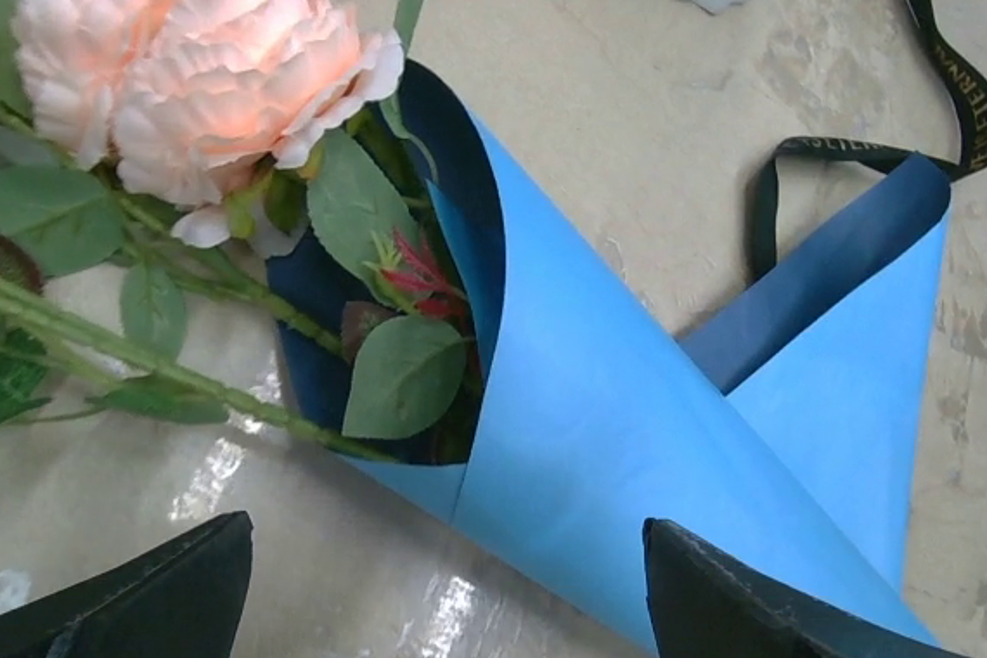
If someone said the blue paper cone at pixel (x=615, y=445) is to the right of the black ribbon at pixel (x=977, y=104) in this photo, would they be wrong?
Yes
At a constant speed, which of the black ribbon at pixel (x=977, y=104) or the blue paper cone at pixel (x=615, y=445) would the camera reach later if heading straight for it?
The black ribbon
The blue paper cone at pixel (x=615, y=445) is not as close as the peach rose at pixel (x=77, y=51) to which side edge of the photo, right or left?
Left
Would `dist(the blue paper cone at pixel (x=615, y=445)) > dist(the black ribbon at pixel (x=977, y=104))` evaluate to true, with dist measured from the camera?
No
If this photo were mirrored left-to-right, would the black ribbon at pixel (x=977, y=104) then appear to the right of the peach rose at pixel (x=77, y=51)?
No
